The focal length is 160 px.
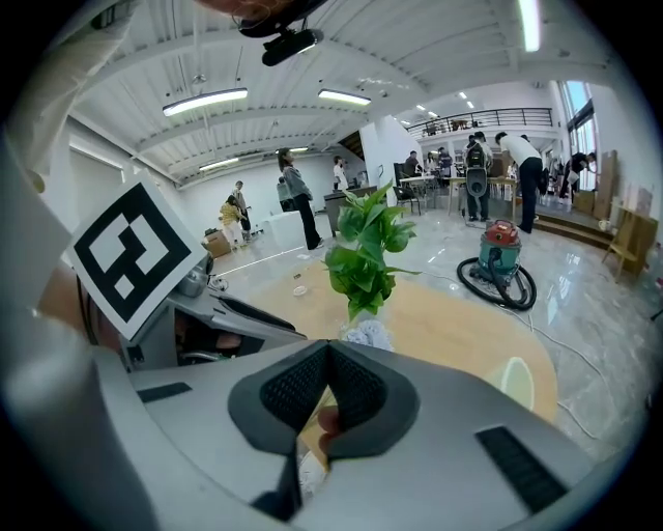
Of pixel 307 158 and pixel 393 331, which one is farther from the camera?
pixel 307 158

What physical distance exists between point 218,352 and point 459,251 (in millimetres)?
1991

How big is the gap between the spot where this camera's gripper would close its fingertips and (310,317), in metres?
0.379

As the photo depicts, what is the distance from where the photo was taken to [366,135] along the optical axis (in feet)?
13.038

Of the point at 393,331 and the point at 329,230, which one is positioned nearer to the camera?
the point at 393,331

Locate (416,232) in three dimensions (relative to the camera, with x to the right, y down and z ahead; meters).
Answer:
(1.305, -0.458, 2.150)

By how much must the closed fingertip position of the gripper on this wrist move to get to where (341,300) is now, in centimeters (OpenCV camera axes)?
(4.4, 6.7, 39.5)

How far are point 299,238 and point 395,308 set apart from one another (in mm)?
2956

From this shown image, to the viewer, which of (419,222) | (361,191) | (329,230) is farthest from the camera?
(329,230)

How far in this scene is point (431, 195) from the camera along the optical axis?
335.6cm

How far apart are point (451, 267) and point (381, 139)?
4216mm

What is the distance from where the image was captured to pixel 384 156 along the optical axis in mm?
3760

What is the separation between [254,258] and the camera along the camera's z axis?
280.5 cm

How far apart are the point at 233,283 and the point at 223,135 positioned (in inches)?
143.79

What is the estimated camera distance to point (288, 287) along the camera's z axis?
0.655 m

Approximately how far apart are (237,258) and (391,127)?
5.540 meters

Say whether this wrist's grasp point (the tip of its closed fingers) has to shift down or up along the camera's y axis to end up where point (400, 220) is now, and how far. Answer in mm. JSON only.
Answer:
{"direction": "up", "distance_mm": 900}

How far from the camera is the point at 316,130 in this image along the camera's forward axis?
3906 mm

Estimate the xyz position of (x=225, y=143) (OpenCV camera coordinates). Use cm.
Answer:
(-280.8, -322.1, 313.1)

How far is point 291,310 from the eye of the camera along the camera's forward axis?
20.28 inches

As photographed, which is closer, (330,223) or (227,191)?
(330,223)

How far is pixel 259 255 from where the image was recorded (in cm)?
290.5

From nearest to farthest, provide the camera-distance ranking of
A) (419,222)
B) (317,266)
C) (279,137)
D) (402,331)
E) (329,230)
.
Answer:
(402,331) → (317,266) → (419,222) → (329,230) → (279,137)

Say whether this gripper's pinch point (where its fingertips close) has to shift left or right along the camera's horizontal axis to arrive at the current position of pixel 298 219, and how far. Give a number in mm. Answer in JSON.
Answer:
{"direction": "left", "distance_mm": 619}

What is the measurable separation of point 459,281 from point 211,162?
20.149 ft

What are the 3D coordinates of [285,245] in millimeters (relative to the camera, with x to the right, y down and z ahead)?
(-890, -363, 3060)

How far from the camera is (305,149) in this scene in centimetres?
459.9
